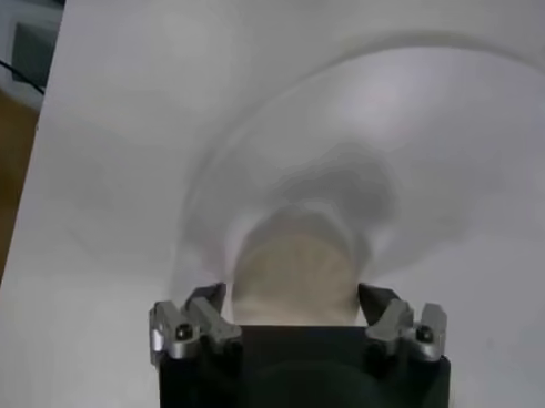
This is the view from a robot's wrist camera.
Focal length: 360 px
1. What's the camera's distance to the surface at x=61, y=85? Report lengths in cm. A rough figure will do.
25 centimeters
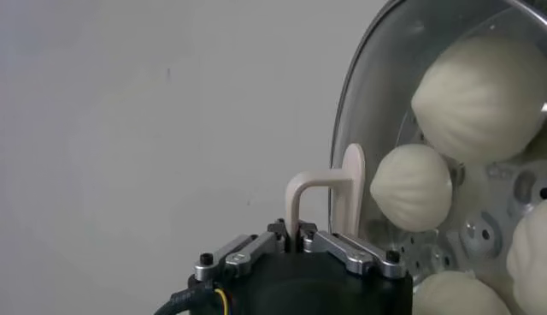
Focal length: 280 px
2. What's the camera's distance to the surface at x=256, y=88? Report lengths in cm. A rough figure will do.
48 centimeters
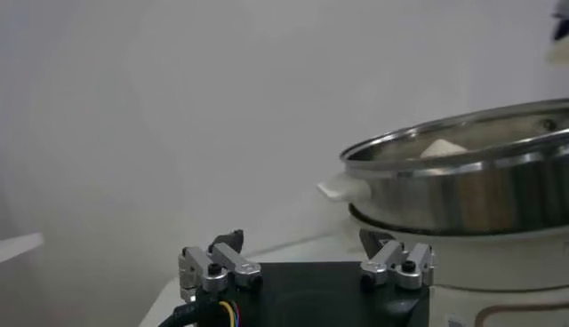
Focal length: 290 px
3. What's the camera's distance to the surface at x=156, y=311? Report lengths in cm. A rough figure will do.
55 centimeters
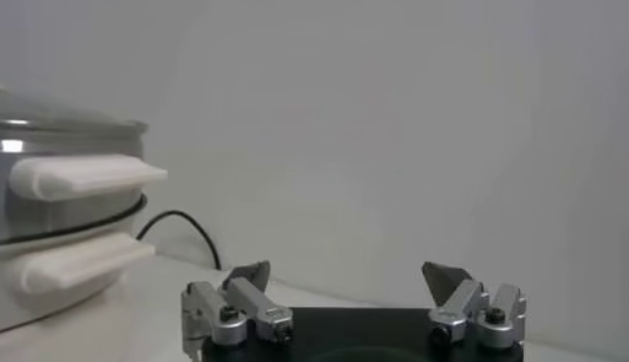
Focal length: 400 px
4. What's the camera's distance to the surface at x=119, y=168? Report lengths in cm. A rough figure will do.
27 centimeters
